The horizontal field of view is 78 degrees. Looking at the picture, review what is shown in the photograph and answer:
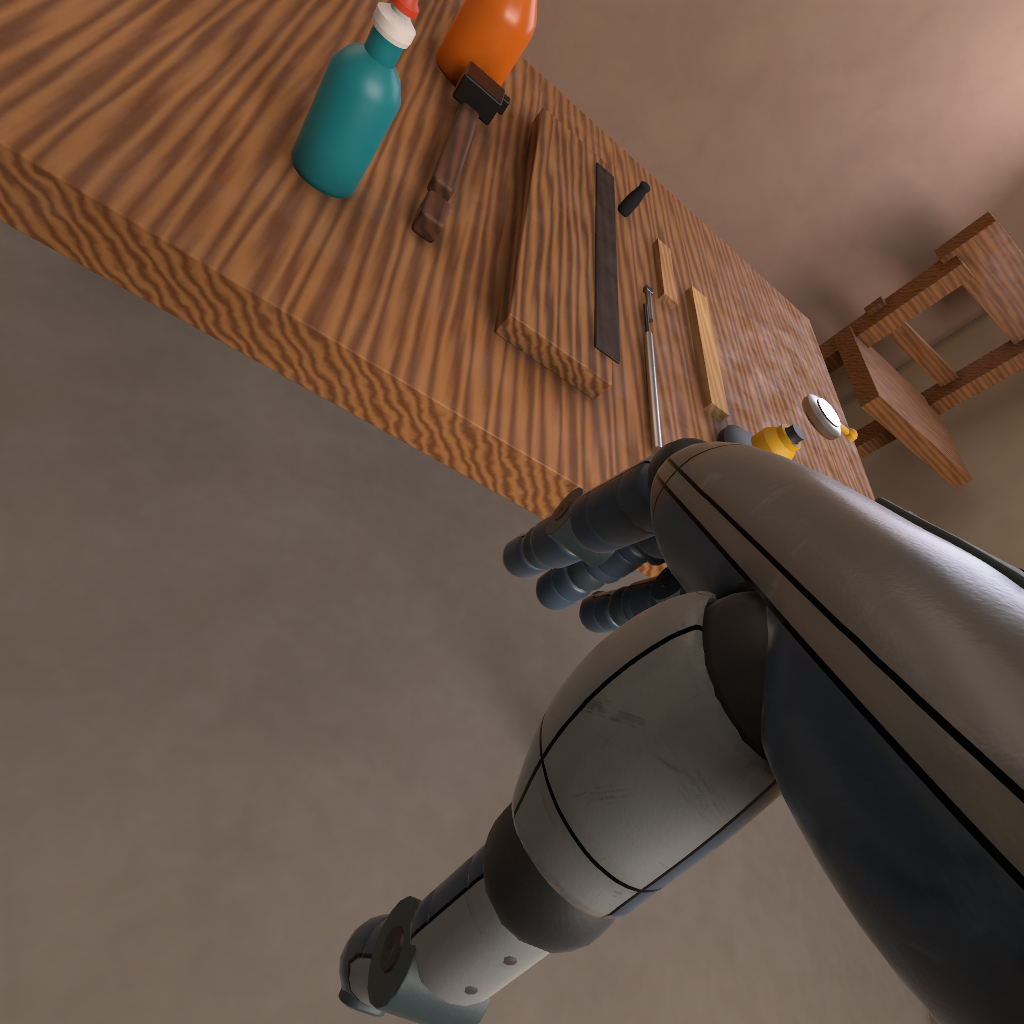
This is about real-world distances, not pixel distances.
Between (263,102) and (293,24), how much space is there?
0.177 meters

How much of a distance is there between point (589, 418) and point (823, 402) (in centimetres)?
30.2

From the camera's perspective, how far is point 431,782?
46.80 inches

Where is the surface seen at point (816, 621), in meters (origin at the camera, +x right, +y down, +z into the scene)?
(0.033, 0.012, 0.069)

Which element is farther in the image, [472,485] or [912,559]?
[472,485]

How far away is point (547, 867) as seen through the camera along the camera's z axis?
8.8 centimetres

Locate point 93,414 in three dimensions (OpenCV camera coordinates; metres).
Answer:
(-0.754, -0.176, 1.141)

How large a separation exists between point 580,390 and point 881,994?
1.925 m

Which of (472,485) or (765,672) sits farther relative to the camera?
(472,485)

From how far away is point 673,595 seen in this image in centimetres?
17.3

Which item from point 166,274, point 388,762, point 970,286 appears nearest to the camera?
point 166,274

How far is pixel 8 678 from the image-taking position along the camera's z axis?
88.7 centimetres

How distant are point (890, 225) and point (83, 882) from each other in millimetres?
2887

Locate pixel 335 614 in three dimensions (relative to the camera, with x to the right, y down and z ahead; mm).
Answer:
(-345, 200, 1237)

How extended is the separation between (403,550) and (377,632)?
21.2 centimetres

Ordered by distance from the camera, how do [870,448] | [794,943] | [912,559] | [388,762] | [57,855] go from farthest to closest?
[870,448] > [794,943] > [388,762] > [57,855] > [912,559]

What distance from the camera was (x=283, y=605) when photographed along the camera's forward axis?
1182 mm

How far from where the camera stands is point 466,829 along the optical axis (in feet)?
3.889

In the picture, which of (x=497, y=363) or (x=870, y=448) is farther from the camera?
(x=870, y=448)

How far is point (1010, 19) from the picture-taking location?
72.49 inches

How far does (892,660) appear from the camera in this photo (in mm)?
61

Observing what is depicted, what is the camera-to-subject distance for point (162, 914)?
0.864 m

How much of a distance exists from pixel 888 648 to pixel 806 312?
2926 millimetres
